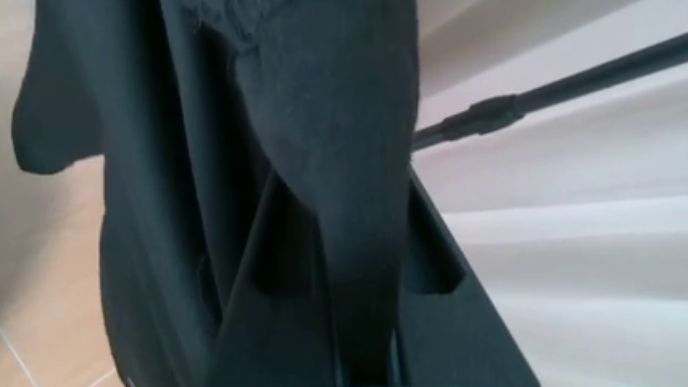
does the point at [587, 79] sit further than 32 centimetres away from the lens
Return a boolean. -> True
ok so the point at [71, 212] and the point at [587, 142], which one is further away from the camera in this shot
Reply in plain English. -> I think the point at [71, 212].
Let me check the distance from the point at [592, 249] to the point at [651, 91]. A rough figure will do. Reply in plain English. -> Approximately 26 centimetres.
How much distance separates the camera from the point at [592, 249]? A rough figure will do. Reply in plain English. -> Maybe 82 centimetres.
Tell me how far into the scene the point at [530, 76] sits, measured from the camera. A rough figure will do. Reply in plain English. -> I'd say 71 centimetres.
